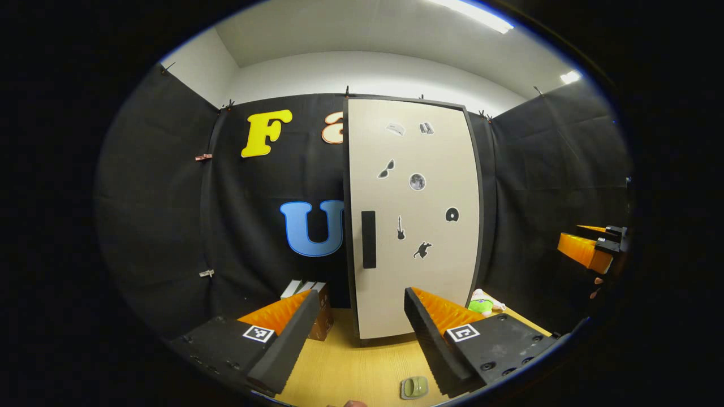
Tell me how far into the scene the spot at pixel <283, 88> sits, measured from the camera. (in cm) ~86.4 centimeters
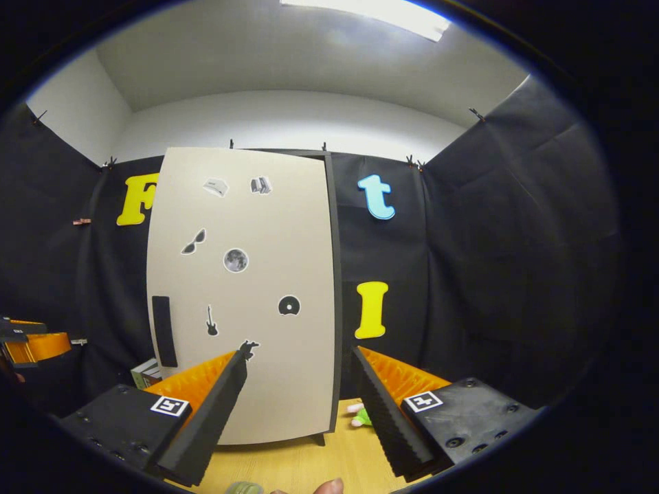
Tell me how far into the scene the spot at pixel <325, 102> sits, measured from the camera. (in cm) ~117.5 centimeters
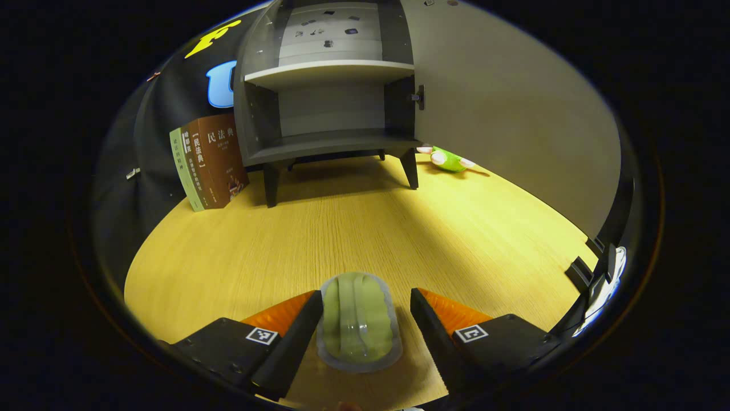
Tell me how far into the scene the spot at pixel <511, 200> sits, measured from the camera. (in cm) ~36.5 centimeters
